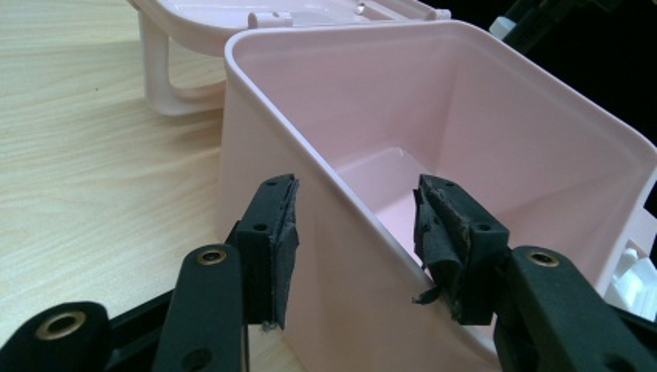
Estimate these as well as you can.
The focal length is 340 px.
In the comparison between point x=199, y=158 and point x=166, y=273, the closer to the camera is point x=166, y=273.
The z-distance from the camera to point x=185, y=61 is 329 mm.
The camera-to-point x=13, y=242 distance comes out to 179 mm.
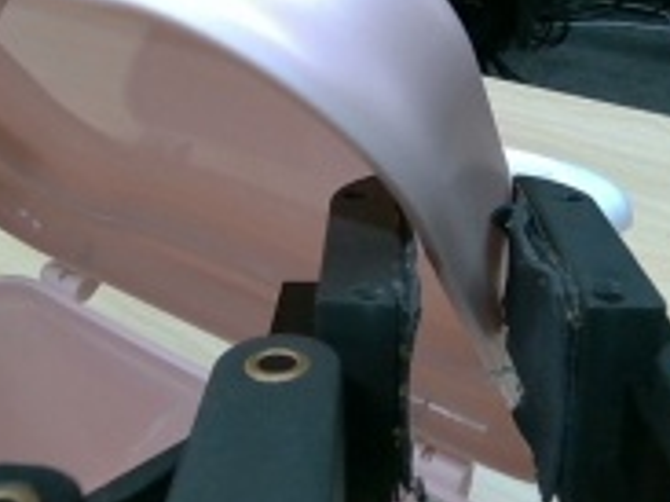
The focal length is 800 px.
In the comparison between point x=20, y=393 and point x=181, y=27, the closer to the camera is point x=181, y=27.
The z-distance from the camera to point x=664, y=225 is 452 mm.
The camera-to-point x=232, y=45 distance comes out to 68 mm.
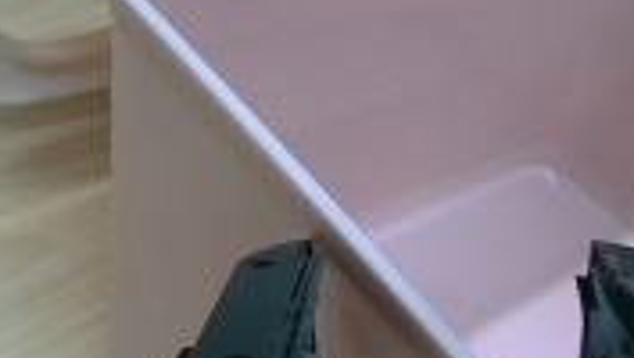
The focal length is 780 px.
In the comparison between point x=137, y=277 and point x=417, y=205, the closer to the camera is point x=137, y=277.
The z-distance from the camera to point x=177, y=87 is 122 mm.
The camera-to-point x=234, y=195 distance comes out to 118 mm.
